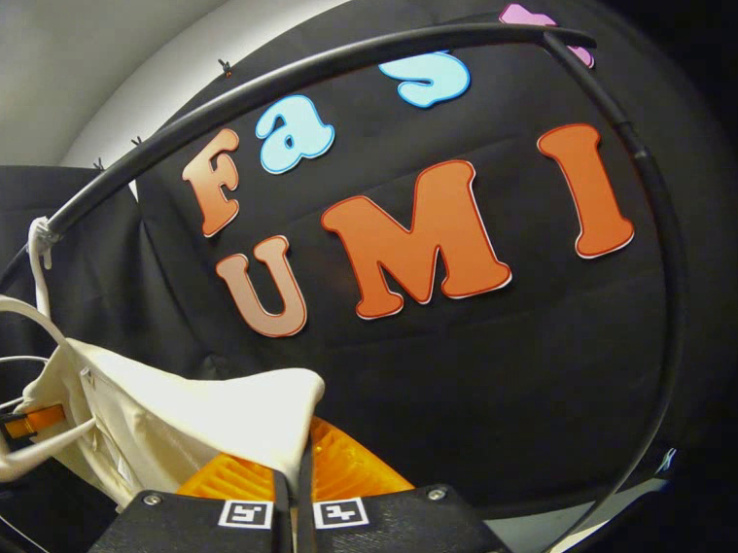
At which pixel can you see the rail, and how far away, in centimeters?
(286, 74), 10.7 centimeters

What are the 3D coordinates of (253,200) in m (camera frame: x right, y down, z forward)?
(-0.329, -0.255, 0.834)

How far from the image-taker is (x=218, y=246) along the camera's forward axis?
36.43 inches

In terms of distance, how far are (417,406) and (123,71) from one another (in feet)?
7.472

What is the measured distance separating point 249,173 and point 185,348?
2.540ft

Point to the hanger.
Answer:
(38,279)

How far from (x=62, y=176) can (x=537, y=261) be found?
1.600 meters

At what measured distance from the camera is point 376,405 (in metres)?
0.775

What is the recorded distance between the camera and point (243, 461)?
0.093m

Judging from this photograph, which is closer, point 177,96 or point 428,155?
point 428,155

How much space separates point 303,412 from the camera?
0.122 metres

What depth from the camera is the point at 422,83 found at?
0.585m

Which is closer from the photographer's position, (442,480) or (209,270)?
(442,480)

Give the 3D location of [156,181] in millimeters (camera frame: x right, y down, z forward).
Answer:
(-854, -465, 1004)

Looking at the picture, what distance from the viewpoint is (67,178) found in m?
0.737

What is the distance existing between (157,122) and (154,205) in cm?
44.7

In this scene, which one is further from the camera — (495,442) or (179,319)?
(179,319)

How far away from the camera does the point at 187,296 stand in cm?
103.9

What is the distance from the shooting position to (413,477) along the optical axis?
76.1cm
